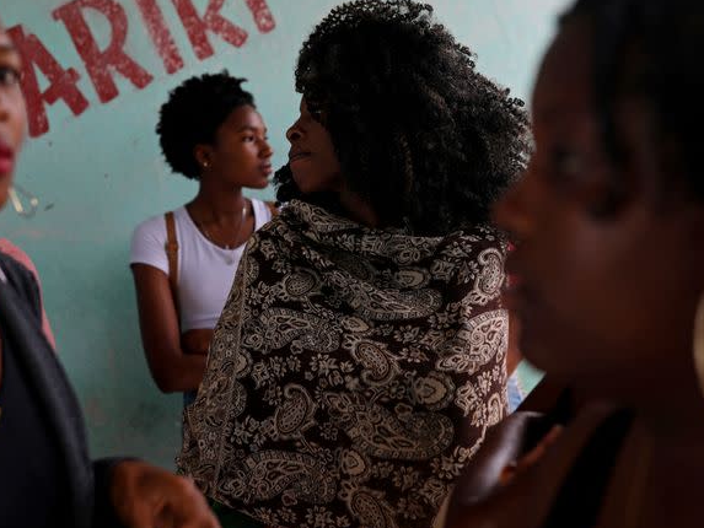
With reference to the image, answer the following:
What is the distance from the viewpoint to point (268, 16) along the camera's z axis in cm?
311

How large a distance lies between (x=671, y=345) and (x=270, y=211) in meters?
2.41

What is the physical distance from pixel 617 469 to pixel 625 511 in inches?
1.8

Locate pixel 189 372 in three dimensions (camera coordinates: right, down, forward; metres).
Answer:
(-0.45, 0.30, 2.66)

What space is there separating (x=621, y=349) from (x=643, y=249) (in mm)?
81

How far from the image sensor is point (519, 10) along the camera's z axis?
11.9ft

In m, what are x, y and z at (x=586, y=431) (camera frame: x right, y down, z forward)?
(0.23, 0.16, 0.93)

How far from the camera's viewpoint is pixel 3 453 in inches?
34.6

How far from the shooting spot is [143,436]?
3.01 meters

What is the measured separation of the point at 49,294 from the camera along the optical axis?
282 cm

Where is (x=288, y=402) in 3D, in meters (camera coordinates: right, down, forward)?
(-0.11, 0.25, 1.71)

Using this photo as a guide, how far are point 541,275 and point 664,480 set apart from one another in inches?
9.0

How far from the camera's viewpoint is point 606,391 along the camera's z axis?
0.74 meters

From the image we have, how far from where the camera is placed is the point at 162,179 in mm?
3020

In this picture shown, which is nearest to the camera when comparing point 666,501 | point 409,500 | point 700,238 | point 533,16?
point 700,238

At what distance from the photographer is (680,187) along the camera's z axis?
0.63 meters

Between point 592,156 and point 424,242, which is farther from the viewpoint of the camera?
point 424,242

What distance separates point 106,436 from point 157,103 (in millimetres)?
1049

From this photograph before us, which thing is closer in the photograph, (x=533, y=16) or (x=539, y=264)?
(x=539, y=264)

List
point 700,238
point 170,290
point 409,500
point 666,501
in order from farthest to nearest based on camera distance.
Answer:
point 170,290
point 409,500
point 666,501
point 700,238

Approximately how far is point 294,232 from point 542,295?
1.15 m

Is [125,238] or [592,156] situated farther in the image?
[125,238]

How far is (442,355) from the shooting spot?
1.67m
